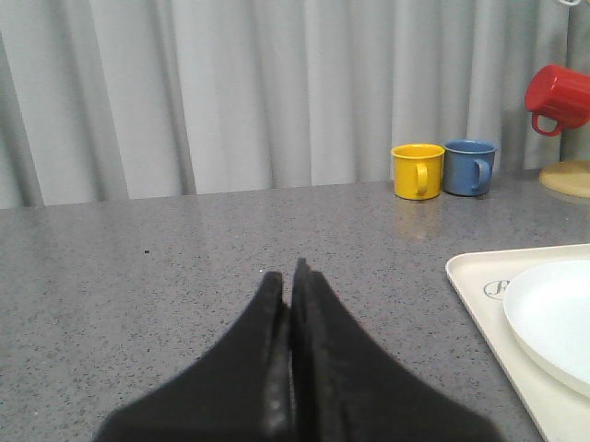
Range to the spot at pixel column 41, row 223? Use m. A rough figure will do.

It's 0.71 m away.

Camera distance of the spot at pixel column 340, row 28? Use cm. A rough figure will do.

Roughly 68 cm.

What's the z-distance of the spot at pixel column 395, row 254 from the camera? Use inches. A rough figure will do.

Estimated at 21 in.

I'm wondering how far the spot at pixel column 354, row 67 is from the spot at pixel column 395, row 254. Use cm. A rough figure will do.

approx 33 cm

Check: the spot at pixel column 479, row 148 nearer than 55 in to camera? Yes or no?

yes

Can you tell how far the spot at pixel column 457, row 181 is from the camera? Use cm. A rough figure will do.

The camera is 67 cm from the spot at pixel column 457, row 181.

